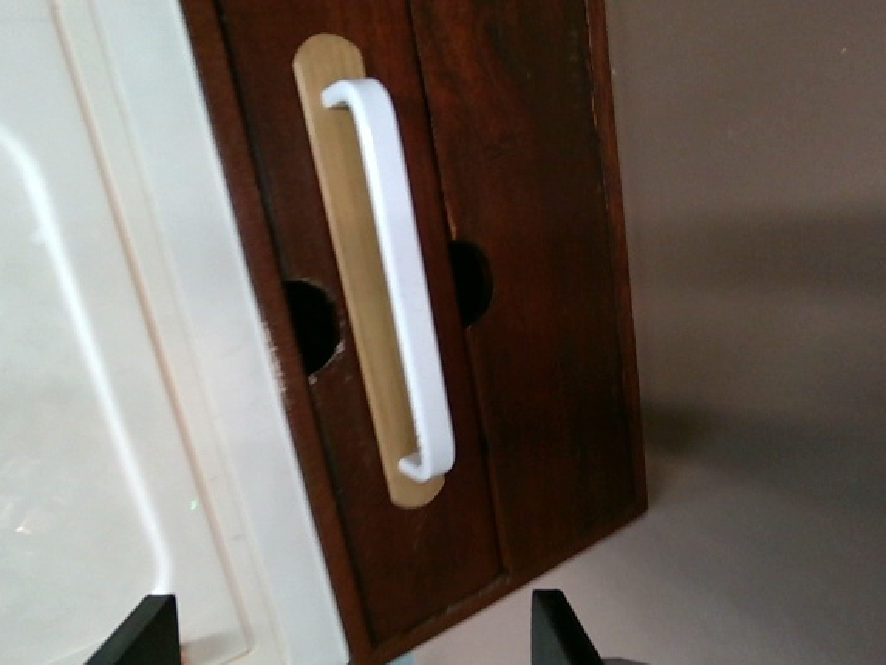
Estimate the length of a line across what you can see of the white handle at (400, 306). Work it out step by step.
Actual span ≈ 15.6 cm
Opposite edges: (353, 81), (436, 474)
Span in pixels = √((436 - 353)² + (474 - 81)²) = 402 px
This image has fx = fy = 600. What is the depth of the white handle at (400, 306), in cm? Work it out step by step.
Depth = focal length · actual span / span in pixels = 600 · 15.6 / 402 = 23.3 cm
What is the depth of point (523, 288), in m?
0.30
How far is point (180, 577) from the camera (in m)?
0.25
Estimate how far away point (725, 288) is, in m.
0.28
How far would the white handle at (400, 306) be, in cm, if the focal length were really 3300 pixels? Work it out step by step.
Depth = focal length · actual span / span in pixels = 3300 · 15.6 / 402 = 128.1 cm
